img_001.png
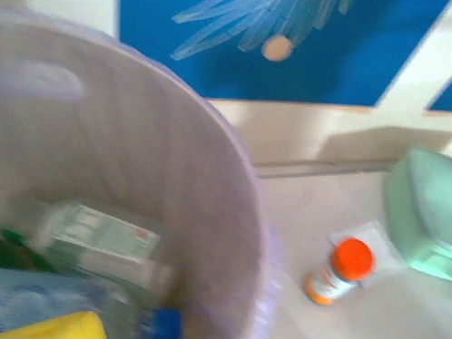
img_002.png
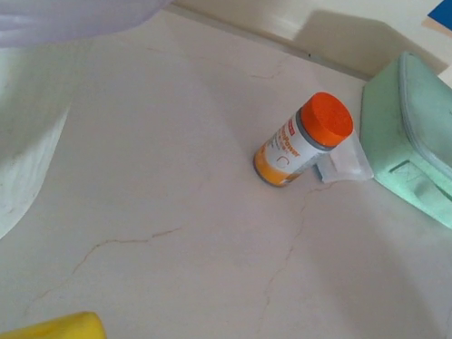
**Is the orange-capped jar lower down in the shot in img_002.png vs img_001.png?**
no

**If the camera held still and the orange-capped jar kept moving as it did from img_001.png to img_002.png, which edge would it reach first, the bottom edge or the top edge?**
the top edge

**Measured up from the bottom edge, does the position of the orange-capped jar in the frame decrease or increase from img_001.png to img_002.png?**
increase

